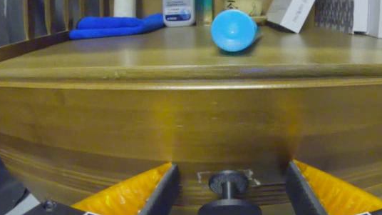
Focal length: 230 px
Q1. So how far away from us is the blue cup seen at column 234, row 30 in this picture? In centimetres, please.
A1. Roughly 14.1 centimetres.

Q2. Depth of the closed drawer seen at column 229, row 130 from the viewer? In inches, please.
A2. Roughly 4.9 inches.

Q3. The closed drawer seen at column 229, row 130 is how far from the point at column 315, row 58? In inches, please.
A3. Roughly 2.9 inches.

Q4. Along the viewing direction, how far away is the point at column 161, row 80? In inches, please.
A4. Roughly 4.9 inches.

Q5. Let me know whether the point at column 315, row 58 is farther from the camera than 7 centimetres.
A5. Yes.

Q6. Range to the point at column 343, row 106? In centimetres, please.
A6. Roughly 11.0 centimetres.

